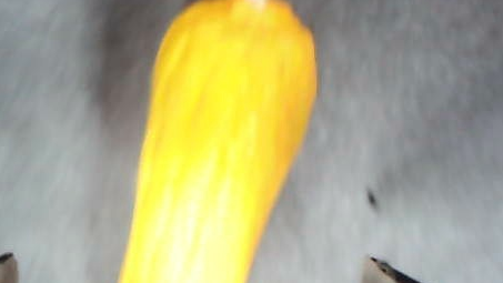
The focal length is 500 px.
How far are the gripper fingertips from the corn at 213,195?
2.2cm
